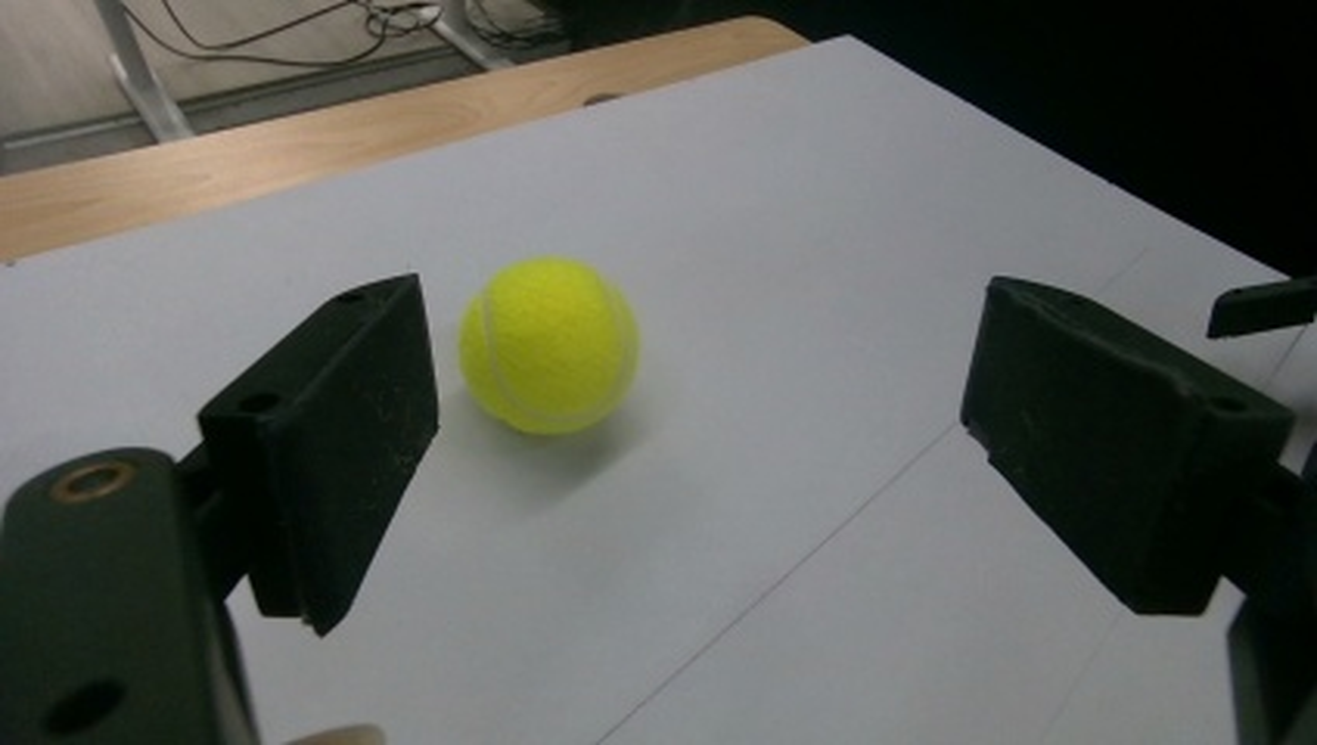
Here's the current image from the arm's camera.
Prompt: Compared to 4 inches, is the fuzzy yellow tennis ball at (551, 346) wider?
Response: no

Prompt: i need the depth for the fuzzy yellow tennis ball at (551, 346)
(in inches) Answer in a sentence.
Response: The estimated depth of the fuzzy yellow tennis ball at (551, 346) from the camera is 8.9 inches.

